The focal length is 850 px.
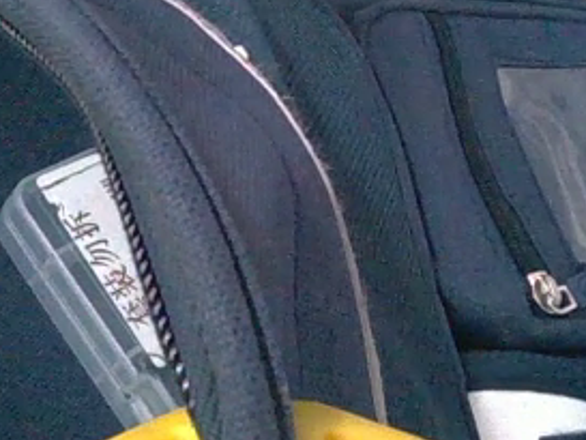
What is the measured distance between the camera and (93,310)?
17.4 centimetres

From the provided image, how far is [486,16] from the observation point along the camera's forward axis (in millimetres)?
317

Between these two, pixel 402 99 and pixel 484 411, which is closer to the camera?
pixel 484 411

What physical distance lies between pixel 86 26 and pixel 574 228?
22.6 cm

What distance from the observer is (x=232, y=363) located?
0.234 ft

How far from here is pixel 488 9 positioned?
0.32 m

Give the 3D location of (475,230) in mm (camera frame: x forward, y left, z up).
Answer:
(263, -55, -3)

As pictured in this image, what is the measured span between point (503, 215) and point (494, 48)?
7.4 centimetres

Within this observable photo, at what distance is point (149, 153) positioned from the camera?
78 mm

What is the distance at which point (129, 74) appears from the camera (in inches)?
3.21

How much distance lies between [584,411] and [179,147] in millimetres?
197

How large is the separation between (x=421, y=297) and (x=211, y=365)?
0.538 feet

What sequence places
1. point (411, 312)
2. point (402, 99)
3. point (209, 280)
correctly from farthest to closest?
1. point (402, 99)
2. point (411, 312)
3. point (209, 280)

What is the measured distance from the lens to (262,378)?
0.07 metres

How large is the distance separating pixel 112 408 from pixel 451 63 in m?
0.18

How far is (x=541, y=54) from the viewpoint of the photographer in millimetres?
318

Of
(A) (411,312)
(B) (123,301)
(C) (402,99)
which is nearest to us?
(B) (123,301)

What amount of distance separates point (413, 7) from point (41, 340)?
0.624 ft

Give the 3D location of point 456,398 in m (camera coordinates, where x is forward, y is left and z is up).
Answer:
(0.225, -0.042, -0.045)

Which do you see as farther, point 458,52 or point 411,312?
point 458,52

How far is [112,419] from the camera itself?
174 millimetres

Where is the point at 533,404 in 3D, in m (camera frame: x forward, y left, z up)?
(0.239, -0.065, -0.049)

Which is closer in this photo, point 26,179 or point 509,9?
point 26,179
